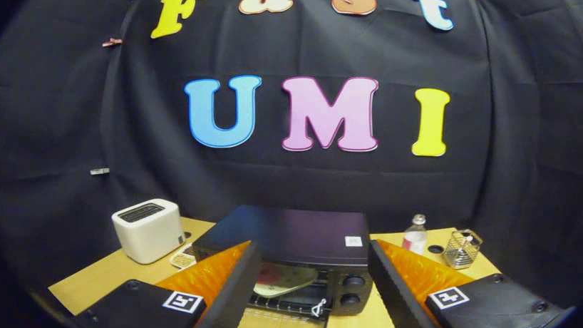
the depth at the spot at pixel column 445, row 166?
about 80.7 cm
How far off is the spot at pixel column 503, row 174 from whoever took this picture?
about 69.9 cm
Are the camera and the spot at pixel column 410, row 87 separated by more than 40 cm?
yes
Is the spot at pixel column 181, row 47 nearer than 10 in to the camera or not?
no
